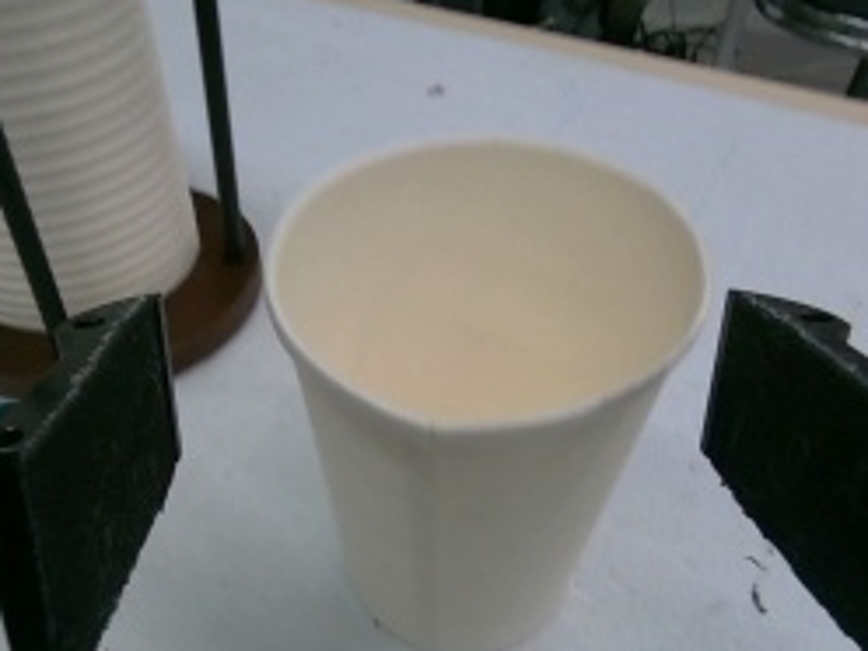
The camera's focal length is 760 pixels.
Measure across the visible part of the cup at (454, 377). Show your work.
Actual size ≈ 6.6 cm
Edges: (266, 284), (624, 461)
Apparent size = sqrt((624 - 266)^2 + (461 - 284)^2) = 399 px
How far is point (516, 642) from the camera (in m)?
0.169
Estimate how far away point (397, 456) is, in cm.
11.6
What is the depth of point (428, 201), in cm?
14.8
